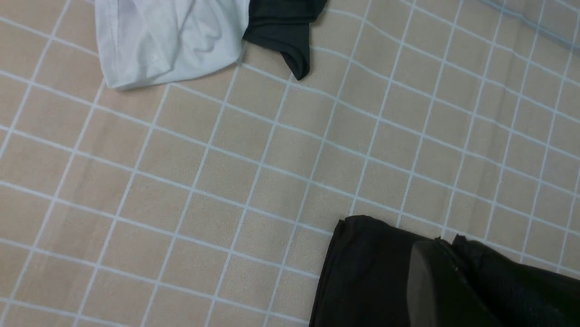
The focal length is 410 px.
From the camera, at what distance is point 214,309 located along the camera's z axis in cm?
34.0

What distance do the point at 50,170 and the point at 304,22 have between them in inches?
9.58

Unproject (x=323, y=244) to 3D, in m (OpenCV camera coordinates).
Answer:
(0.029, 0.068, 0.369)

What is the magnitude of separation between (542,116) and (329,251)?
0.915 feet

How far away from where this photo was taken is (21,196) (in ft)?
1.01

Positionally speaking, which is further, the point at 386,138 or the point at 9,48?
the point at 386,138

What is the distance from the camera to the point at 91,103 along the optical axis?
32.7cm

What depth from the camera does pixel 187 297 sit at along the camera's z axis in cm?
33.5

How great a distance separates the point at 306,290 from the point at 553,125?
12.65 inches

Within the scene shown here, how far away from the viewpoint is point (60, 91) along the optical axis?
1.055ft

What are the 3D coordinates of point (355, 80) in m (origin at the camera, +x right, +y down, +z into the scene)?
(0.060, -0.083, 0.386)

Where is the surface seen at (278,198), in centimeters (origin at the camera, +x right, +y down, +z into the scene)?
(-1.1, 2.6, 36.0)

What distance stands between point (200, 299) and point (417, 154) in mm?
240

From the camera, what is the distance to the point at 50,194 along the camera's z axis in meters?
0.32

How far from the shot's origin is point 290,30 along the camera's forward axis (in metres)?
0.36

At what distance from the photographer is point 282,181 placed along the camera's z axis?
362 millimetres

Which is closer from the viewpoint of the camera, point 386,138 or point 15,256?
point 15,256

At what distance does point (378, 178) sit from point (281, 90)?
0.12m

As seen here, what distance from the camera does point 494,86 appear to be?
1.400 ft

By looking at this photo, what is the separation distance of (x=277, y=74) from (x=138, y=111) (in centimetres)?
12.3
